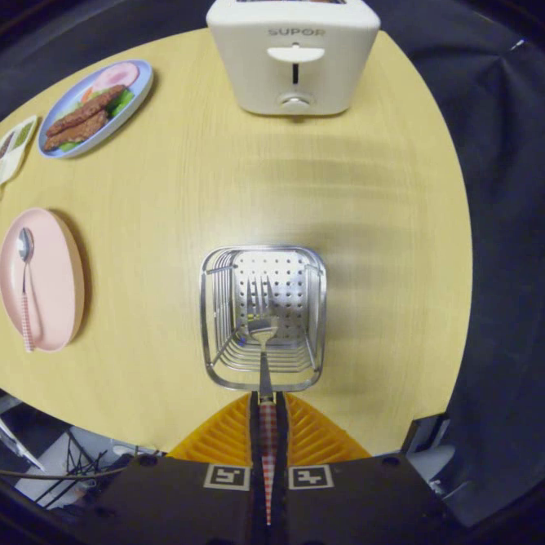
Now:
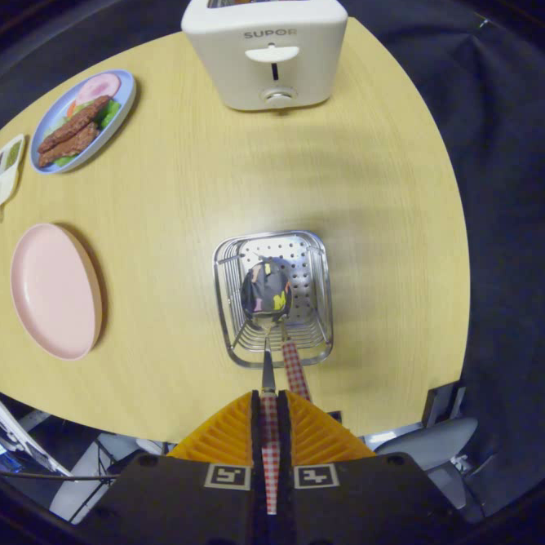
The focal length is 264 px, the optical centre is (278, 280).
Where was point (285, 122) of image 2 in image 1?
[298, 130]
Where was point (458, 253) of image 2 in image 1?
[461, 282]
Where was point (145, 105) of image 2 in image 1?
[159, 98]
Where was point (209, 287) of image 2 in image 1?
[196, 295]
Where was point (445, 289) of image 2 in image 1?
[443, 319]
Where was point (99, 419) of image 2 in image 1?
[71, 414]
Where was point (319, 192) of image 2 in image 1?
[324, 206]
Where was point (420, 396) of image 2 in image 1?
[403, 426]
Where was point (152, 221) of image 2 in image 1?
[147, 219]
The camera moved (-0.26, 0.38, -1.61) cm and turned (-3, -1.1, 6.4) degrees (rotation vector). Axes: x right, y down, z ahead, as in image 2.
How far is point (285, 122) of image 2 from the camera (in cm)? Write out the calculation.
Same point in image 1: (298, 130)
Lens distortion: too large to triangulate
Depth: about 24.6 cm
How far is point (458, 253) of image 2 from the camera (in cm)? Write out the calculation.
Same point in image 1: (461, 282)
Lens distortion: too large to triangulate
Depth: about 25.9 cm
